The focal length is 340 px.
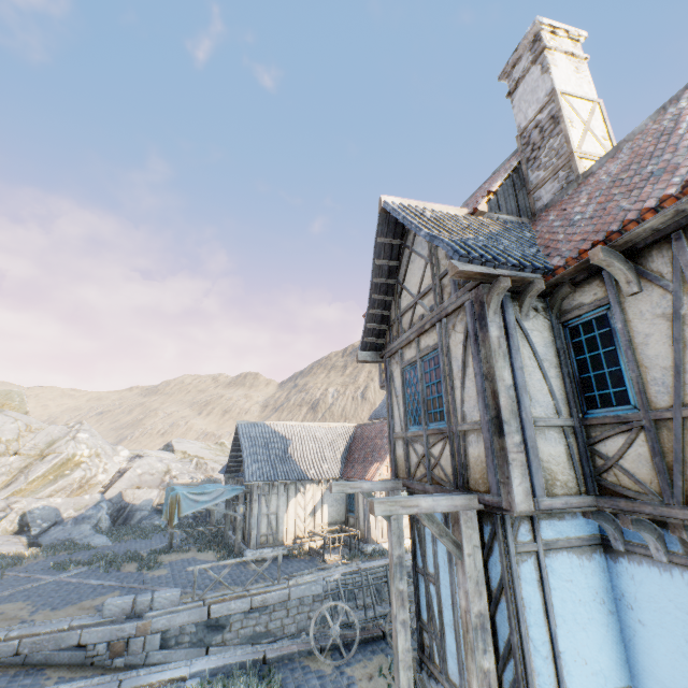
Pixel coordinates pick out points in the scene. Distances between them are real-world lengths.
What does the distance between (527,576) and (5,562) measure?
21.8 metres

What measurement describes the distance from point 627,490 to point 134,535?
25264mm

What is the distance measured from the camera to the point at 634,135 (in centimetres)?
607

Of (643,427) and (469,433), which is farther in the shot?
(469,433)

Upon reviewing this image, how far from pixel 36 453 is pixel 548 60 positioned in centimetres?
3560

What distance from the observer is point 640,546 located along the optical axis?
434 centimetres

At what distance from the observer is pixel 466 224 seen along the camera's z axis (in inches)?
276

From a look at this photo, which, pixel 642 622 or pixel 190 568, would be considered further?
pixel 190 568

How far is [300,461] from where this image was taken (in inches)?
736

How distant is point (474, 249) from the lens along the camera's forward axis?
481 centimetres

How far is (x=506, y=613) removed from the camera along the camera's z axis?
14.5 ft

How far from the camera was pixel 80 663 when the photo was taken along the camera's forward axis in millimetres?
9625

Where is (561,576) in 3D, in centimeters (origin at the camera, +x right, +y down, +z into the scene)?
(289, 309, 457)

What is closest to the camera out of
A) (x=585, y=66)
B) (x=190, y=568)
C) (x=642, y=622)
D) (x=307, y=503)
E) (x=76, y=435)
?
(x=642, y=622)

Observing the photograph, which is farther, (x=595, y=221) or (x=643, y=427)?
(x=595, y=221)

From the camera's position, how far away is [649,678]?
4.19m

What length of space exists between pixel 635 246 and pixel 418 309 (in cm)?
356

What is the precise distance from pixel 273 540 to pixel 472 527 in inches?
588

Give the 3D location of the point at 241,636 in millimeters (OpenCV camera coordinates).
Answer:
(-3423, 9766, 11469)

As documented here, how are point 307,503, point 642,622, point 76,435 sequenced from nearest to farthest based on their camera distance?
point 642,622 → point 307,503 → point 76,435

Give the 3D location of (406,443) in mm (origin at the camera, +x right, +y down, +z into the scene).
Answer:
(1291, 2042, 7062)

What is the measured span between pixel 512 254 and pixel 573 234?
1.04 metres

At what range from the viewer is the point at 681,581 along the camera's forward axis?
155 inches
